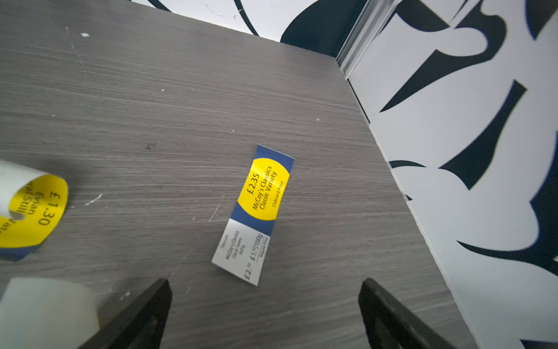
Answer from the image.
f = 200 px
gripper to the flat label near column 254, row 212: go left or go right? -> left
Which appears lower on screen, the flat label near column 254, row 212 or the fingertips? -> the fingertips
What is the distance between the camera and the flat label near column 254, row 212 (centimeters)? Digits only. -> 17.8
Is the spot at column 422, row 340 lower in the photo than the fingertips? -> yes
